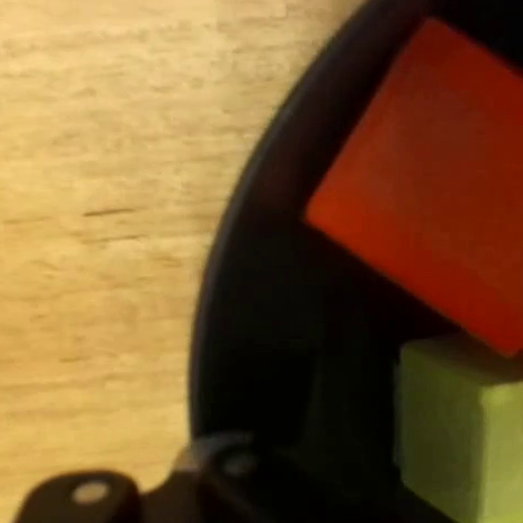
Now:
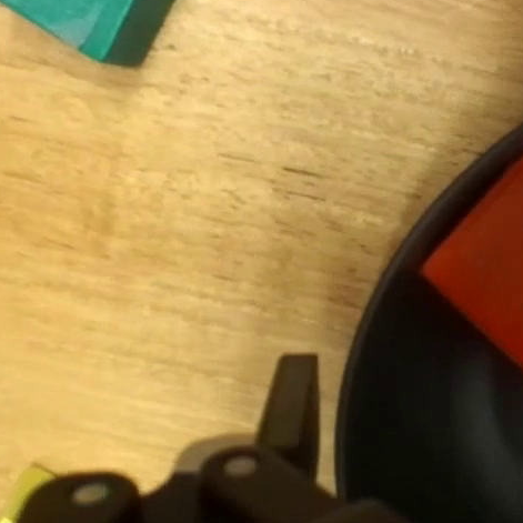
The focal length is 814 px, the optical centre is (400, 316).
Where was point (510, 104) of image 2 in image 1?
[318, 49]
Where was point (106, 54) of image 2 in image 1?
out of view
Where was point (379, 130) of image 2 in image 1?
[176, 133]
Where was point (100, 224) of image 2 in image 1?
out of view
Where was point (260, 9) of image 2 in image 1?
out of view
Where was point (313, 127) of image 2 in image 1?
[98, 155]
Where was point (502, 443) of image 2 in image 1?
hidden
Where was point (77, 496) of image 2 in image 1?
on the gripper
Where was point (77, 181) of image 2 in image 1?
out of view
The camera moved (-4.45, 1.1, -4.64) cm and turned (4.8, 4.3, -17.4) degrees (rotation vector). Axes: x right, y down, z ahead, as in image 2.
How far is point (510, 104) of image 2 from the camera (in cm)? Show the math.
In image 1: (318, 49)
Lens distortion: small
With the camera's turn undone = (318, 49) rotated by (-4.8, -4.3, 17.4) degrees = (332, 99)
Parallax in x = 332 − 510 = -178 px
Pixels from centre = 332 − 400 = -68 px
Depth = (focal length × move right − pixels from centre × move ahead) / parallax = (814 × (-4.45) − (-68) × (-4.64)) / (-178) = (-3622.3 − 315.52) / (-178) = -3937.82 / (-178) = 22.1 cm
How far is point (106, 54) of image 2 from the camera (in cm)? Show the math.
In image 1: out of view, so can't triangulate
Depth by eye ≈ 19.5 cm
